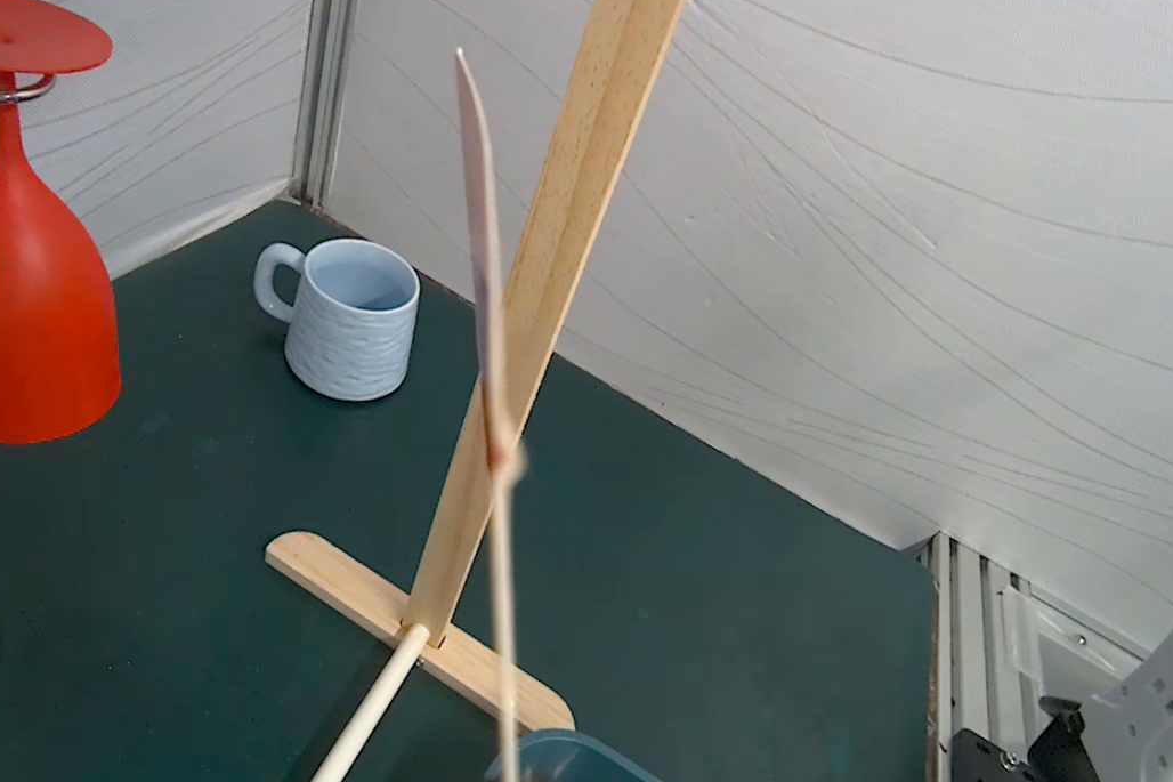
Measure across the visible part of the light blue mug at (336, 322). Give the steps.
Actual size ≈ 12.0 cm
Opposite edges: (336, 240), (336, 398)
Size in pixels = 398 - 240 = 158 px
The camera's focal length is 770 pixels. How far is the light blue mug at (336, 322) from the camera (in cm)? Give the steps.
Depth = focal length * actual size / size in pixels = 770 * 12.0 / 158 = 58.5 cm
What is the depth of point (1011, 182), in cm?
57.1
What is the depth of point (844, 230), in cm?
63.8
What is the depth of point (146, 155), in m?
0.63
